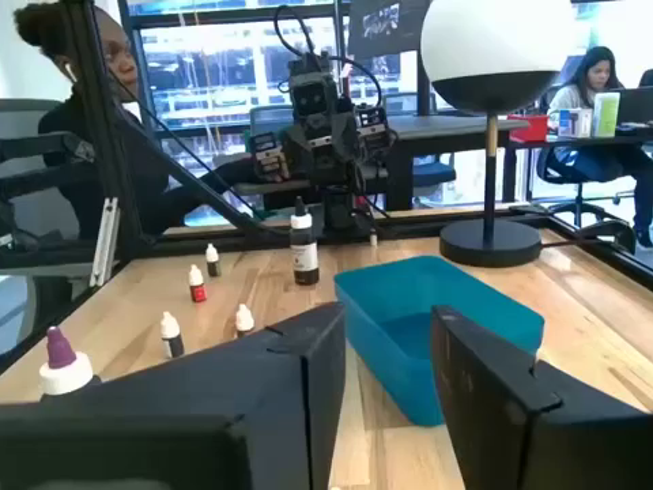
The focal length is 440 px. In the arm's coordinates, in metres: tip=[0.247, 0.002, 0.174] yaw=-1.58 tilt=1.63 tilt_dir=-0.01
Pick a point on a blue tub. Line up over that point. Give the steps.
Blue tub: at (389, 293)
Spot straight below the gripper: below the picture
Error right in the picture ~ 0.019 m
Error up in the picture ~ 0.348 m
Picture right, in the arm's axes = (cos(yaw), sin(yaw)) = (cos(-1.58), sin(-1.58)) = (-0.009, -1.000)
Picture up, in the arm's axes = (-sin(yaw), cos(yaw)) = (1.000, -0.009)
Move = error right * picture right + error up * picture up = 0.019 * (-0.009, -1.000) + 0.348 * (1.000, -0.009) = (0.348, -0.022) m
New position = tip + move = (0.247, 0.002) + (0.348, -0.022) = (0.595, -0.020) m
Length of the move = sqrt(0.348**2 + (-0.022)**2) = 0.349 m
Lined up before the move (within 0.02 m)? 0.349 >= 0.02, so no
